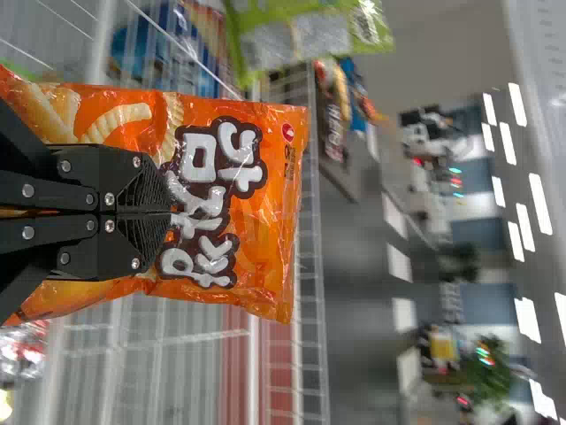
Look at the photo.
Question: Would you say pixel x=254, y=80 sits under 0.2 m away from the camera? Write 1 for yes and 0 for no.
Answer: 0

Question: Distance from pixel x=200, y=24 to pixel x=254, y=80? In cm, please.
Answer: 11.2

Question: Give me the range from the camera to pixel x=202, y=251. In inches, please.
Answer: 6.9

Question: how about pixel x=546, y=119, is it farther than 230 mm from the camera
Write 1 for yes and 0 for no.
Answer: 1

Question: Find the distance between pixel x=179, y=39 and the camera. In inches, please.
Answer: 19.0

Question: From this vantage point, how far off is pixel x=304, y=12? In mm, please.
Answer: 467

